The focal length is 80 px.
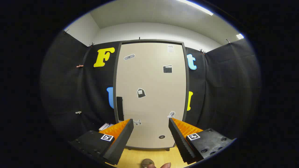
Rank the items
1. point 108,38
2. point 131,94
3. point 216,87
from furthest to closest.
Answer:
point 108,38 > point 216,87 > point 131,94

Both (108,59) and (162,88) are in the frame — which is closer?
(162,88)

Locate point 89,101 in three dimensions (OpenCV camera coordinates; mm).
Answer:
(-824, 228, 765)

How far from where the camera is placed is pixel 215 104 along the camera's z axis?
659mm

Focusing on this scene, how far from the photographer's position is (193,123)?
0.852 meters

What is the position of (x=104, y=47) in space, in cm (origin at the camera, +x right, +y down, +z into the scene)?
(-67.6, -66.2, 80.9)

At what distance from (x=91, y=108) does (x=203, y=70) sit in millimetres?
1639

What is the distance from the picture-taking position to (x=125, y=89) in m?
0.384

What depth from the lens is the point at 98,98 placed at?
0.809 metres

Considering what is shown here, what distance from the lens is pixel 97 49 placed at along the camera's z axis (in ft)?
2.594

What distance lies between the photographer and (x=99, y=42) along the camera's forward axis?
0.828m

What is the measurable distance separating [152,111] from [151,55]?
336 millimetres

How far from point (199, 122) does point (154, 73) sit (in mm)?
1079

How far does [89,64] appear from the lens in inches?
30.31

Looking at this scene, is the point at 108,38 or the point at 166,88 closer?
the point at 166,88

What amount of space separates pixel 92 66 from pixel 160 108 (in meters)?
1.049

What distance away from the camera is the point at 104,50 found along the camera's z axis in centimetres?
80.4
